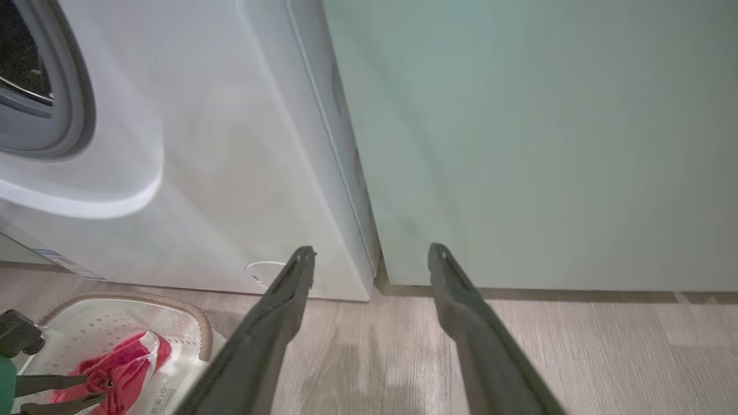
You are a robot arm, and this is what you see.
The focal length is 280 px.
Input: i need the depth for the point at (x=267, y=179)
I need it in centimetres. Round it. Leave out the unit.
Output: 23
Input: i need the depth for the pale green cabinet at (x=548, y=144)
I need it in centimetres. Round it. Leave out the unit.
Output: 17
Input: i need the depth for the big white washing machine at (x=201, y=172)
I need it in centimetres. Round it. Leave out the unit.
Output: 23
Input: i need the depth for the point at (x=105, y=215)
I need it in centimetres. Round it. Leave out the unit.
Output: 31
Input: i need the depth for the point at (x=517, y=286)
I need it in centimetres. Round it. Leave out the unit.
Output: 33
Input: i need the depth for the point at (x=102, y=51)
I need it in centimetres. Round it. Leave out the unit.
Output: 17
